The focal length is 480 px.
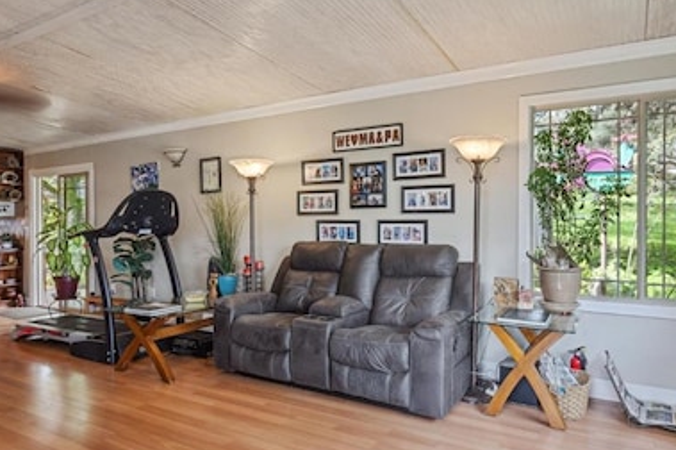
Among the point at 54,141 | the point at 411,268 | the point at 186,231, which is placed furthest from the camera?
the point at 54,141

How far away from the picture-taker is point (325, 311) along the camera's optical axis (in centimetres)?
371

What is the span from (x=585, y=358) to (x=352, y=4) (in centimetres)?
290

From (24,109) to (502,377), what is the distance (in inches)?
215

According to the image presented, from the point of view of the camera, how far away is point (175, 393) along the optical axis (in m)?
3.58

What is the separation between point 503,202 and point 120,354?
3.69 m

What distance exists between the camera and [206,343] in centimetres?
472

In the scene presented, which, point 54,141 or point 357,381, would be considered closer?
point 357,381

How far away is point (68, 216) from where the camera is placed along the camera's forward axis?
23.5 ft

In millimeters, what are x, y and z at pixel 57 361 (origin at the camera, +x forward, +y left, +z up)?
(4462, 2621, -1277)

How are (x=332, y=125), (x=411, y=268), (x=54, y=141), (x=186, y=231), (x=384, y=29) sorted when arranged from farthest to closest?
(x=54, y=141) → (x=186, y=231) → (x=332, y=125) → (x=411, y=268) → (x=384, y=29)

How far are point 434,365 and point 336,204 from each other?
2034 mm

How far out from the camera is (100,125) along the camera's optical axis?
5979 millimetres

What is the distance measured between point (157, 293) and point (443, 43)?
460cm

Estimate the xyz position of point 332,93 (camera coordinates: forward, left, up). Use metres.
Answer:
(4.58, 0.05, 1.25)

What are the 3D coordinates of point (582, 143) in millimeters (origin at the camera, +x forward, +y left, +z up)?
(3612, -1827, 606)

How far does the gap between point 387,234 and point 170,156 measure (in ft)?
9.62

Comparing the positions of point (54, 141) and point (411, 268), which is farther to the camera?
point (54, 141)

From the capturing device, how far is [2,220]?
7.90m

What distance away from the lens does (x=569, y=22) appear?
3003 millimetres

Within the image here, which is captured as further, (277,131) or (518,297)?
(277,131)

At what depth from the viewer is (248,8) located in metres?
2.85

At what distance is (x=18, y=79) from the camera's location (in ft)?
13.7
